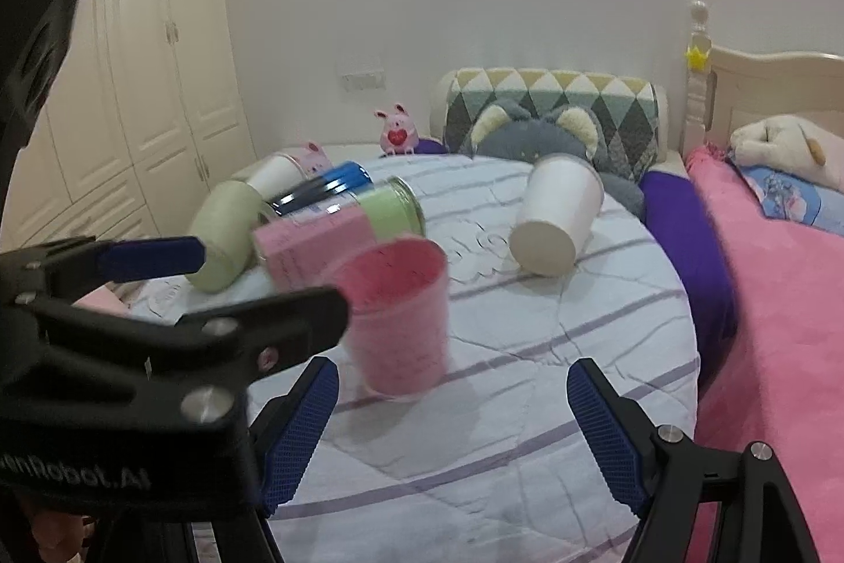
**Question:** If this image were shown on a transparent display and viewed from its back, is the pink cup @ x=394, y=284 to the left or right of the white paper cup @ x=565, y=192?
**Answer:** right

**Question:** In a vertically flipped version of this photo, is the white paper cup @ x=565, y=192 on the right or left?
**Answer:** right

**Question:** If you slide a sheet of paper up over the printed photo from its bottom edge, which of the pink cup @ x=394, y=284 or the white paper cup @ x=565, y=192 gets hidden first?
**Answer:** the pink cup

